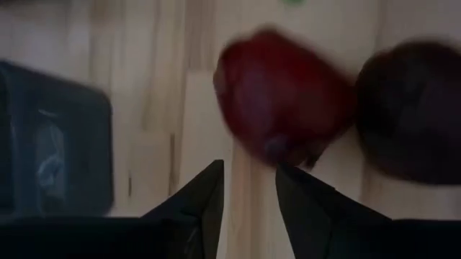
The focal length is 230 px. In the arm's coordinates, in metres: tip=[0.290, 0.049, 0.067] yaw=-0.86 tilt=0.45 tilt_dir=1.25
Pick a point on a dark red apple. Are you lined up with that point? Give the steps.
Dark red apple: at (285, 94)
Spot straight below the gripper: (259, 167)
Error right in the picture ~ 0.015 m
Error up in the picture ~ 0.039 m
Picture right, in the arm's axes = (cos(yaw), sin(yaw)) = (cos(-0.86), sin(-0.86)) = (0.652, -0.758)
Picture up, in the arm's axes = (-sin(yaw), cos(yaw)) = (0.758, 0.652)
Move = error right * picture right + error up * picture up = 0.015 * (0.652, -0.758) + 0.039 * (0.758, 0.652) = (0.039, 0.014) m
Goal = tip + move = (0.290, 0.049) + (0.039, 0.014) = (0.329, 0.063) m
Length of the move = sqrt(0.039**2 + 0.014**2) = 0.041 m
Lined up (within 0.02 m)? 0.041 >= 0.02, so no
